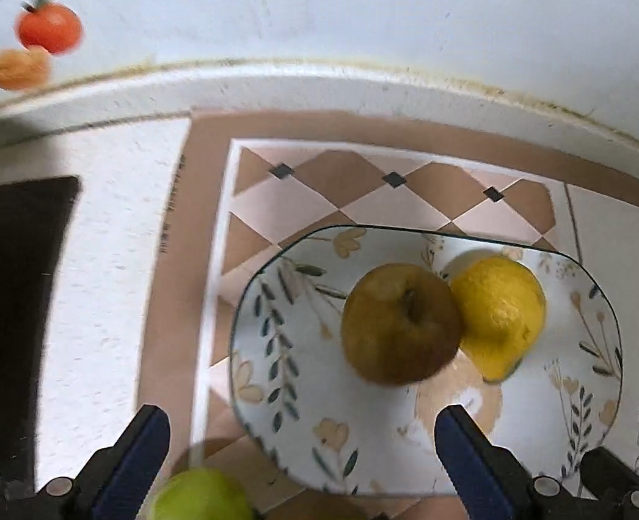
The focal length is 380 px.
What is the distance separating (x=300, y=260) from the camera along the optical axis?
228 millimetres

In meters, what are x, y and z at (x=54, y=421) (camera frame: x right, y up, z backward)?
(-0.194, -0.112, -0.205)

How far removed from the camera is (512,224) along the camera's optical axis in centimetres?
26.9

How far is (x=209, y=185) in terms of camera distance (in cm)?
26.9

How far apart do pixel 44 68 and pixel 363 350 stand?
33.6 centimetres

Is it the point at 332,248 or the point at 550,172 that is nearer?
the point at 332,248

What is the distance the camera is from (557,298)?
23.7 cm

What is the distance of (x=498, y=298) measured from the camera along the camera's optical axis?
180 millimetres

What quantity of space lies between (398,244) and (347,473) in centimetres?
14.2

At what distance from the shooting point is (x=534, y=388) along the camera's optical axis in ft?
0.721

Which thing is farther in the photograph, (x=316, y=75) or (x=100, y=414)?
(x=316, y=75)

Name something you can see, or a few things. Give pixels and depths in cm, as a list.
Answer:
- yellow lemon (499, 313): 17.9 cm
- brown apple (399, 322): 17.6 cm
- floral plate (291, 378): 21.6 cm

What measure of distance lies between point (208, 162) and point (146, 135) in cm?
7.0

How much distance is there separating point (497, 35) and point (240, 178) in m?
0.219

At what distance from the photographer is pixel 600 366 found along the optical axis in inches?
8.48

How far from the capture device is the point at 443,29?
216 millimetres

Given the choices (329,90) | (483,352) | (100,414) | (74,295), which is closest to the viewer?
(483,352)

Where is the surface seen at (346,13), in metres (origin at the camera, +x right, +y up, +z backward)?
(0.020, 0.167, -0.214)
